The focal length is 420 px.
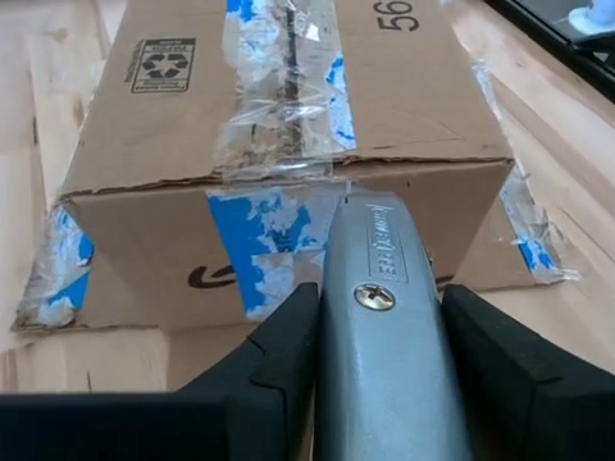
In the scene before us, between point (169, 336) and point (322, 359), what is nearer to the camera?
point (322, 359)

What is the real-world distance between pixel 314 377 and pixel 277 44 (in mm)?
221

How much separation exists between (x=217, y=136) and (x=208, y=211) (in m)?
0.04

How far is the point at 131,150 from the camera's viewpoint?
0.20m

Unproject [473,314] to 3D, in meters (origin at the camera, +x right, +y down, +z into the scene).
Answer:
(0.034, 0.017, 0.082)

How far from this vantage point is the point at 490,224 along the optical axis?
35.2 cm

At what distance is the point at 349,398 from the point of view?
0.07 metres

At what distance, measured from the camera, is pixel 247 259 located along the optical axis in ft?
0.76

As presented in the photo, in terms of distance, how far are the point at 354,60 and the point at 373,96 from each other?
0.03 meters

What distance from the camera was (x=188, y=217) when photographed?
203 millimetres

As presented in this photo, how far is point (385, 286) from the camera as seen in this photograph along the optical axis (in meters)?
0.09

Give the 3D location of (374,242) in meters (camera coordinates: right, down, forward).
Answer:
(0.017, 0.003, 0.103)

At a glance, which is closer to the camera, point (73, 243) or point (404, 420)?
point (404, 420)

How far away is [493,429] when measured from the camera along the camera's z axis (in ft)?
0.23

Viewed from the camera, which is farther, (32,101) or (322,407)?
(32,101)

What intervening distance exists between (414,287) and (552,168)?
37.7cm

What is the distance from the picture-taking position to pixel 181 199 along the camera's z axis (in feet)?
0.63

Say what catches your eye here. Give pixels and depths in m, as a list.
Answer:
- brown cardboard box (279,153): 0.196 m
- plain silver-grey knife (381,339): 0.079 m
